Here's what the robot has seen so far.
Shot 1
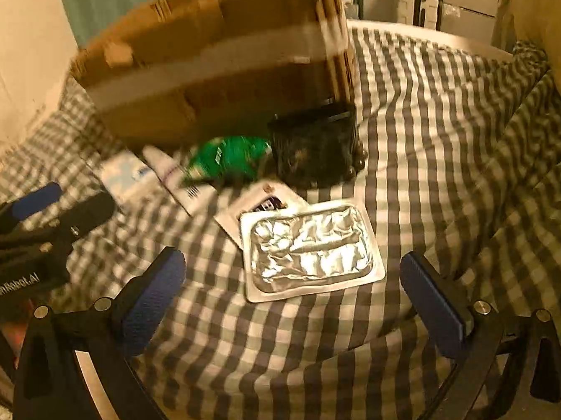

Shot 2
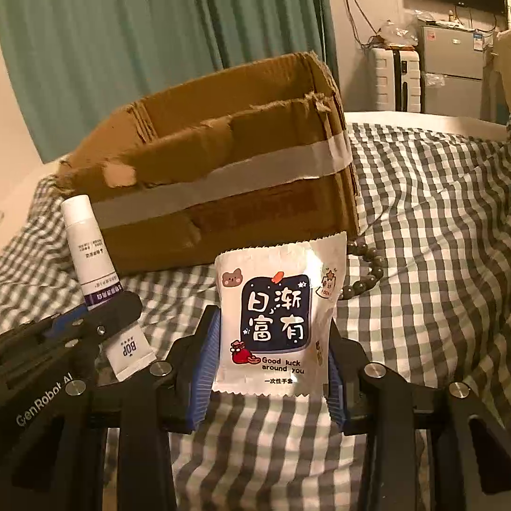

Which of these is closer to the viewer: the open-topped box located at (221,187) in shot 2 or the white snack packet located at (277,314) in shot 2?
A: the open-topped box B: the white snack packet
B

